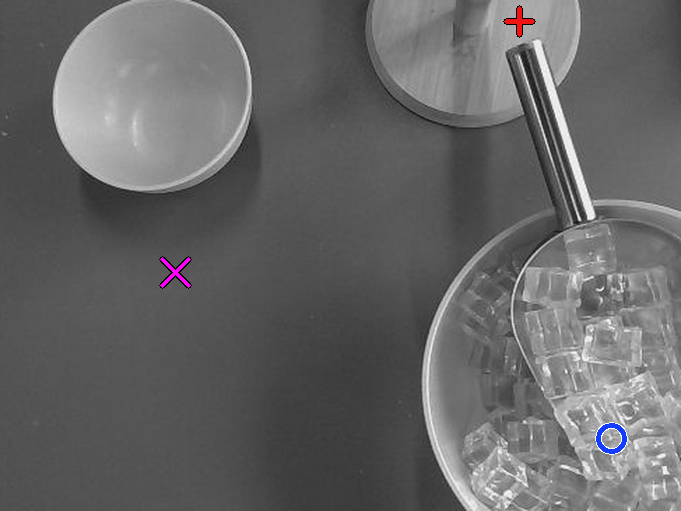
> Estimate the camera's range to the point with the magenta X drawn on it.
From the look of it, the point with the magenta X drawn on it is 464 mm from the camera.
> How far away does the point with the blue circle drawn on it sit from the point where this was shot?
Looking through the camera, the point with the blue circle drawn on it is about 335 mm away.
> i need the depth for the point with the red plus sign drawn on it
The point with the red plus sign drawn on it sits 458 mm from the camera.
